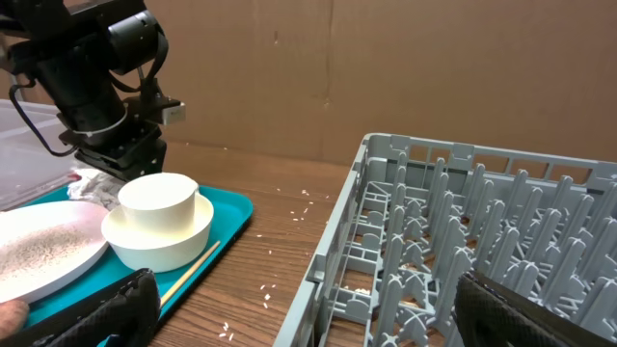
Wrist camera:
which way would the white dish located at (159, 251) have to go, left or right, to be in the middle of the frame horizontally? right
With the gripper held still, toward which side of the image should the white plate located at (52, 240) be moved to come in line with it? right
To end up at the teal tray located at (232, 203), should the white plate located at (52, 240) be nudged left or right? right
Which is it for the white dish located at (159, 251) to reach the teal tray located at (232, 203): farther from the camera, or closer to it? farther
